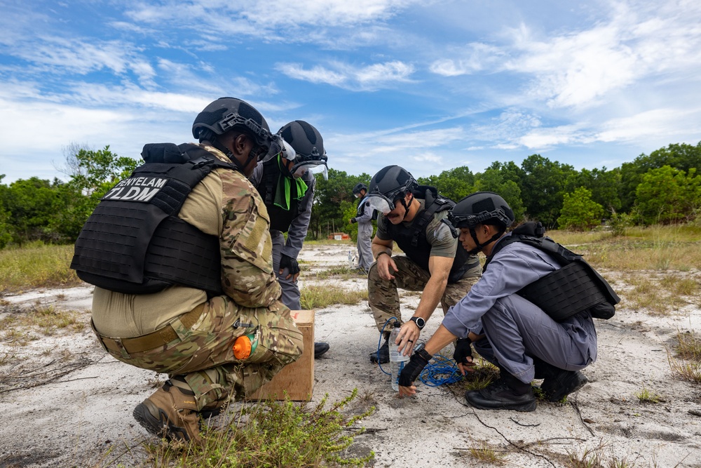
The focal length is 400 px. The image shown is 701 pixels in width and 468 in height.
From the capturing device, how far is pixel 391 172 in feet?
12.1

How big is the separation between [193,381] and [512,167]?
63.4 m

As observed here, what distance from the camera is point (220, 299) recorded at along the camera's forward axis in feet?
7.40

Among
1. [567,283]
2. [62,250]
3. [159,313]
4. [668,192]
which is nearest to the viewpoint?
[159,313]

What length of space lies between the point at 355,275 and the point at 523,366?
6762 mm

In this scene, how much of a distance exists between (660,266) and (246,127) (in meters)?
8.75

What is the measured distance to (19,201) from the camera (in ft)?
121

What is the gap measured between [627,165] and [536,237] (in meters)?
58.7

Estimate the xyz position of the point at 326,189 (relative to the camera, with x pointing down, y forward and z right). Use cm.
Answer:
(-575, 5269, -315)

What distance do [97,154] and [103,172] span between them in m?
0.94

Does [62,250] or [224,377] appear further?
[62,250]

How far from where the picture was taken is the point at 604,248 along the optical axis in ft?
39.9

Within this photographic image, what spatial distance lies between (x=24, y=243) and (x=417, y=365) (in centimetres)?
3482

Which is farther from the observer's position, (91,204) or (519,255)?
(91,204)

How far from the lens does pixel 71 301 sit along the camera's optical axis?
22.3 ft

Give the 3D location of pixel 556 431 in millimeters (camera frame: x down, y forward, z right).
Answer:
(1211, 2479, 1265)

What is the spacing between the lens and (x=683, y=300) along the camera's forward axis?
5.34 metres

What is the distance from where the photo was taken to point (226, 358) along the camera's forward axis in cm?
225

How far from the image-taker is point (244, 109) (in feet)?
9.00

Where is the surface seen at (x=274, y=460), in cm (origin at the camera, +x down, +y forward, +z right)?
(111, 199, -37)

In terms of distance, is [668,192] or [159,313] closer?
[159,313]

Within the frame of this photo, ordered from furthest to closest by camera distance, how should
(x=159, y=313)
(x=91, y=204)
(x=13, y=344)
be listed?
(x=91, y=204)
(x=13, y=344)
(x=159, y=313)

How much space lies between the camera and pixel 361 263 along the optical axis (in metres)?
5.43
